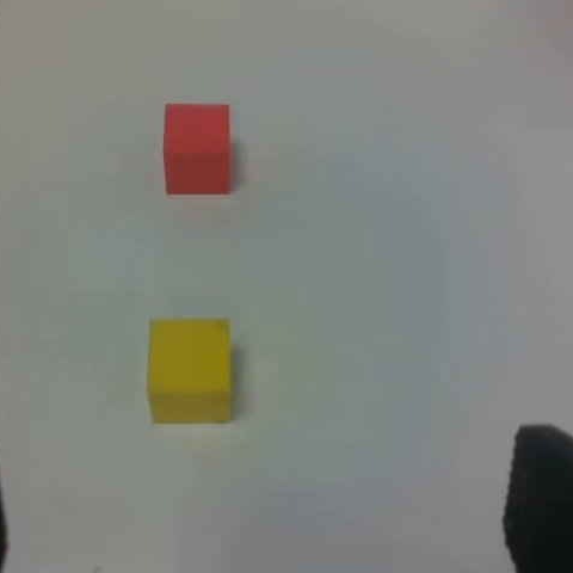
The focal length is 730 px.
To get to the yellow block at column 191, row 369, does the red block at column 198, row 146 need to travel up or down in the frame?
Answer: Down
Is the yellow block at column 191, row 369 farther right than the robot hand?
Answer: No
